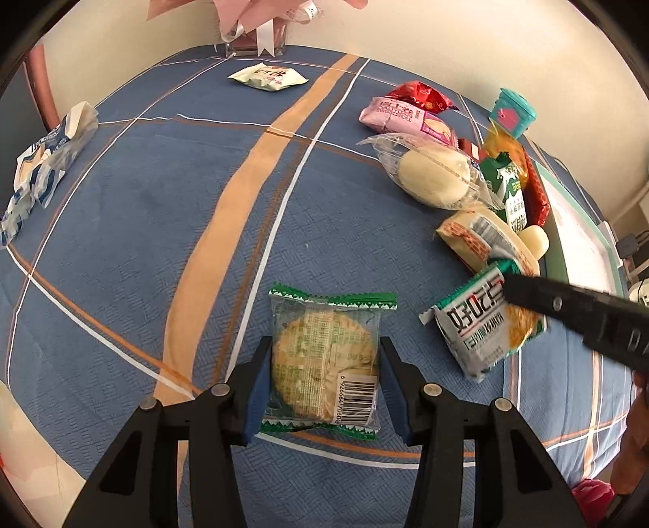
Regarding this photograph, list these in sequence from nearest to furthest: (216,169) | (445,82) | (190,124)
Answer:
1. (216,169)
2. (190,124)
3. (445,82)

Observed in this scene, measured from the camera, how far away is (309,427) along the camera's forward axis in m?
0.098

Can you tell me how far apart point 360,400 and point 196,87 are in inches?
15.06

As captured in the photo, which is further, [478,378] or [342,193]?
[342,193]

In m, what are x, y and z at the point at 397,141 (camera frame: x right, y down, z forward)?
(0.049, -0.091, 0.142)

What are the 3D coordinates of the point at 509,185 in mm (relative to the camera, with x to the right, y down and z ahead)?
(159, -80, 156)

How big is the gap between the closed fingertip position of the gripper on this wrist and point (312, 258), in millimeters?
50

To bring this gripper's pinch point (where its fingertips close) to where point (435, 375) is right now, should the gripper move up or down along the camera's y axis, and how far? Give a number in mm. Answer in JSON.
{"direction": "down", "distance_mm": 23}

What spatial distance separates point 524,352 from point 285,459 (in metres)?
0.187

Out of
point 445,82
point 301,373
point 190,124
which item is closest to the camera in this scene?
point 301,373

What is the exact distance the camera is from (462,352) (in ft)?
0.399

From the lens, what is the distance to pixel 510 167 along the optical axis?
0.157 m

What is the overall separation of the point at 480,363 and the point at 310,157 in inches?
7.42

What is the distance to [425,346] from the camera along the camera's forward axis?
136mm

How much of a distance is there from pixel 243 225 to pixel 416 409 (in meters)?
0.138

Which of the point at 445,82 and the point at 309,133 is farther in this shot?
the point at 445,82

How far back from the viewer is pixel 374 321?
11.5 cm

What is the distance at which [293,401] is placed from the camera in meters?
0.097

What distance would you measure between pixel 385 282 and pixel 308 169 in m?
0.103

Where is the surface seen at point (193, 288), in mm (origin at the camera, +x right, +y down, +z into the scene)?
(-74, 5, 129)

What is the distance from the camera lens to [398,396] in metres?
0.078

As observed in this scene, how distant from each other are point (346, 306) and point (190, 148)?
0.189 metres

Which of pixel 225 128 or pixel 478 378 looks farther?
pixel 225 128

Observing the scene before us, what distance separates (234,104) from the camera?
21.0 cm

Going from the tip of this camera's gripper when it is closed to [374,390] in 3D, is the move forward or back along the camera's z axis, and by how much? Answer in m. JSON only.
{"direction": "back", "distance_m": 0.029}

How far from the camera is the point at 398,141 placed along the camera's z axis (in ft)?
0.466

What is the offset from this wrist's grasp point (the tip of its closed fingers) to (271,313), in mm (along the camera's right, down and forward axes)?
(-28, -16, 1)
